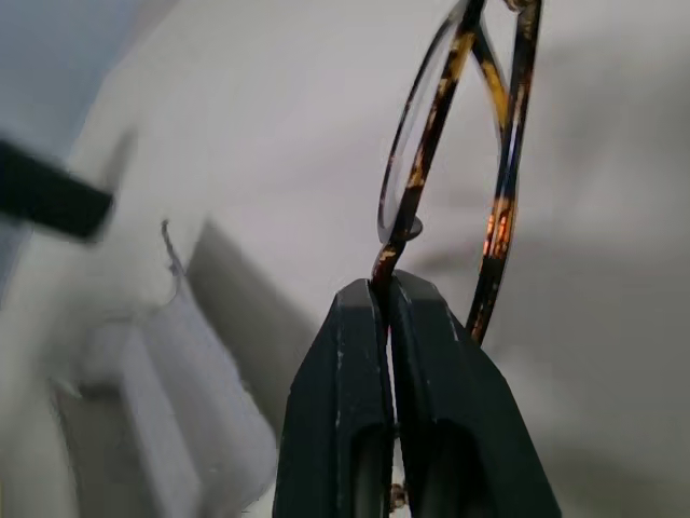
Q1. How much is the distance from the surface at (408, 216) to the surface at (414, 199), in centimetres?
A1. about 0.4 cm

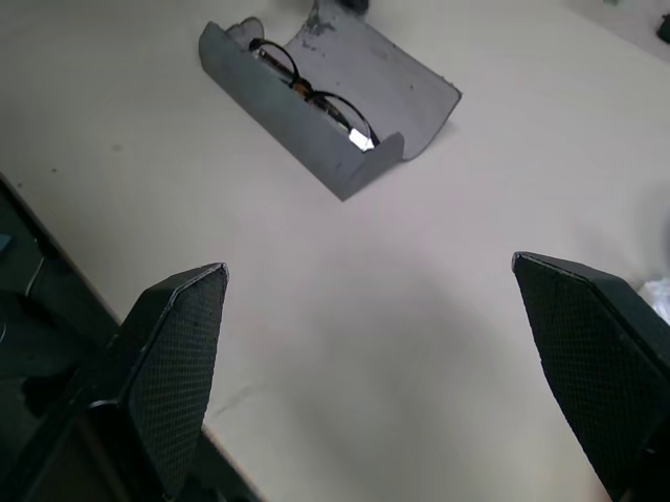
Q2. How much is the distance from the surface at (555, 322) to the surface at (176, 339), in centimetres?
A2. about 7.3 cm

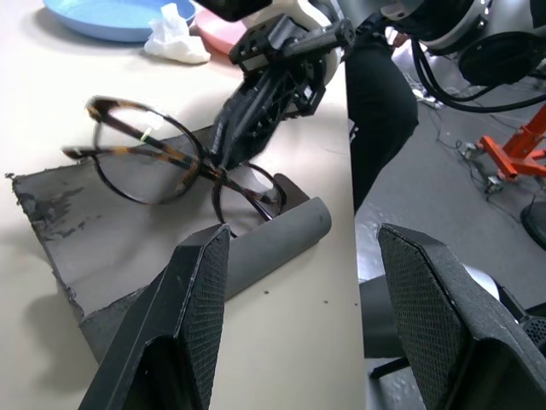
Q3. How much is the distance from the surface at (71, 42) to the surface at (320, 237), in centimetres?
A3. about 40.1 cm

